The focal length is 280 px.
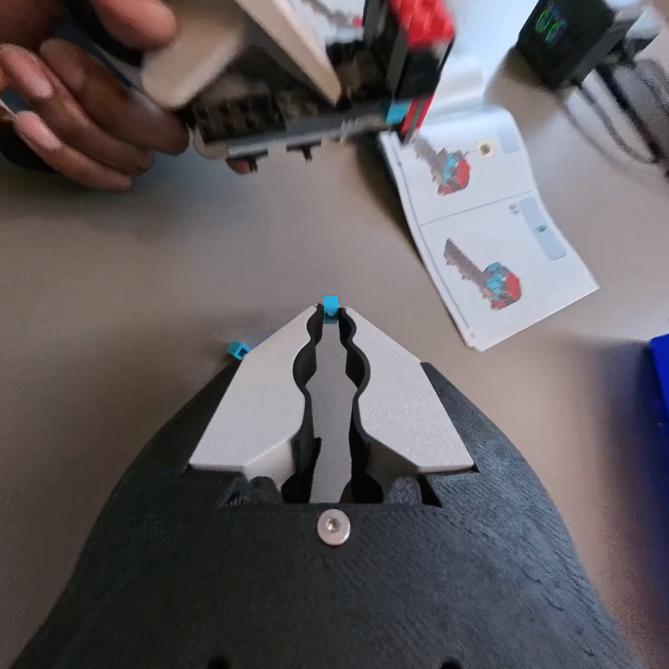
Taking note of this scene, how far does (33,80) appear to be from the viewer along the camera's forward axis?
11.3cm

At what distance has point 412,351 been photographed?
186 millimetres

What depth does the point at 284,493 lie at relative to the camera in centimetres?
15.1

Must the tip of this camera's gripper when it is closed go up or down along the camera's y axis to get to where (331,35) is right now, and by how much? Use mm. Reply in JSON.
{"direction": "up", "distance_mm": 250}

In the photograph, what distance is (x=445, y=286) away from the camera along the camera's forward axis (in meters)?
0.203

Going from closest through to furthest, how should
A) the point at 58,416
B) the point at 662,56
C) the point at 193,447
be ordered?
the point at 193,447, the point at 58,416, the point at 662,56

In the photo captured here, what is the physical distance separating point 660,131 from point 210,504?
505mm

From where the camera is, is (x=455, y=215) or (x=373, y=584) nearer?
(x=373, y=584)

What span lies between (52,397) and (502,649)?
200 millimetres

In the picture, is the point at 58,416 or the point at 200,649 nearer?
the point at 200,649

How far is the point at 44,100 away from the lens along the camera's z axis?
11.7 cm

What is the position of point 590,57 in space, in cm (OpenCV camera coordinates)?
(23.5, -25.4, 25.7)

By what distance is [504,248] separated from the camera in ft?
0.720

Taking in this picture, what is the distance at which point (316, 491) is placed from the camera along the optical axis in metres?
0.154

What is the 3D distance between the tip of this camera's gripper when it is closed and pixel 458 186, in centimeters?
15.2

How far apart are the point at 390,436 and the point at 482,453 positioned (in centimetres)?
2.2

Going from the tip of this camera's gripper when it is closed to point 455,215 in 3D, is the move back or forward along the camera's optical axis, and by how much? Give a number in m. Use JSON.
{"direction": "forward", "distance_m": 0.063}

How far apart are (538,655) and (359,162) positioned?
254 mm

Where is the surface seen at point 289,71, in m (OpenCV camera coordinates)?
(-0.018, -0.107, 0.114)

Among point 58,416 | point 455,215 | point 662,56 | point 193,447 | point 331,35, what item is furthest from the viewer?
point 662,56

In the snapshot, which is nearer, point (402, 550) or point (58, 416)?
point (402, 550)

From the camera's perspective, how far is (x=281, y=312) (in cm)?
17.8

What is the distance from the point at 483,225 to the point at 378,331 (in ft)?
0.553

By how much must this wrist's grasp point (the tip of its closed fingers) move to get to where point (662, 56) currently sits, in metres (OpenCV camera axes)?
(0.398, -0.321, 0.186)

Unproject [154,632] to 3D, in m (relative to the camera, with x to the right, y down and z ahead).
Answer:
(-0.025, 0.042, 0.039)

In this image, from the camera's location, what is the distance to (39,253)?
16.2 centimetres

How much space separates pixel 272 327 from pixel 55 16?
0.160 meters
